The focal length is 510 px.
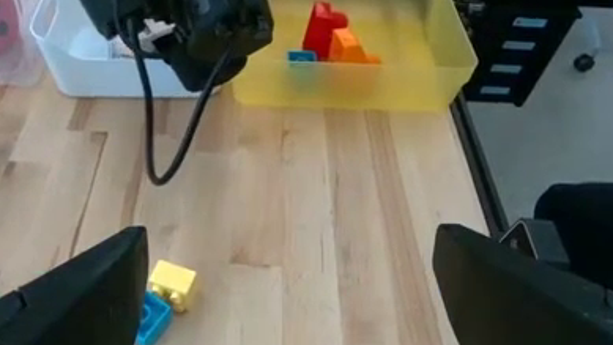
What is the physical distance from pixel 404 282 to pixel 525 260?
0.355 meters

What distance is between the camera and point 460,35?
1.827 feet

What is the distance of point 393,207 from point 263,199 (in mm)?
119

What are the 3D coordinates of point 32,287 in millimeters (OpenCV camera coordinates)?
(-41, 17, 72)

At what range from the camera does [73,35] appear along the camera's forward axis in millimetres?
558

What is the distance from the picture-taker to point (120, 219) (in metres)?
0.437

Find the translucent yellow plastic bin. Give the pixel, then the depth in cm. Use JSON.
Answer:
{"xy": [434, 73], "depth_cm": 52.4}

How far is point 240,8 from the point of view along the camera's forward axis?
32.2cm

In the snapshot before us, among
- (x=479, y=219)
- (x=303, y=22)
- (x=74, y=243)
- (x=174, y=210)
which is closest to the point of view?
(x=74, y=243)

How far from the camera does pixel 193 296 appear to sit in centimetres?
39.5

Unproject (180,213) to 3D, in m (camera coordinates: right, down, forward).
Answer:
(-0.114, 0.037, 0.449)

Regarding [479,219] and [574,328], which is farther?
[479,219]

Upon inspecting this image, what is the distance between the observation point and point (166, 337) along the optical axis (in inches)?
14.91

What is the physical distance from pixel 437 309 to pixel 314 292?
0.098m

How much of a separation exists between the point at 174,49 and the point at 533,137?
164.4cm

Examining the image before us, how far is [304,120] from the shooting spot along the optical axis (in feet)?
1.775

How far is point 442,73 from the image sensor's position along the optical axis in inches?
20.63
